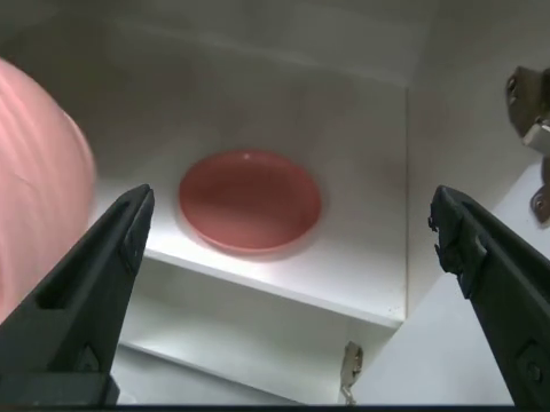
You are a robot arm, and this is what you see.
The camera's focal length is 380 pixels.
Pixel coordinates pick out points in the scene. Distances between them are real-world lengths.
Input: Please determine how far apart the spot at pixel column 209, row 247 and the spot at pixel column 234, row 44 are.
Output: 0.454m
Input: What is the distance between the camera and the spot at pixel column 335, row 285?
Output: 0.369m
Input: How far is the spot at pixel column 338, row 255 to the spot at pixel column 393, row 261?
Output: 0.058m
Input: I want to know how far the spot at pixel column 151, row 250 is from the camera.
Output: 0.377m
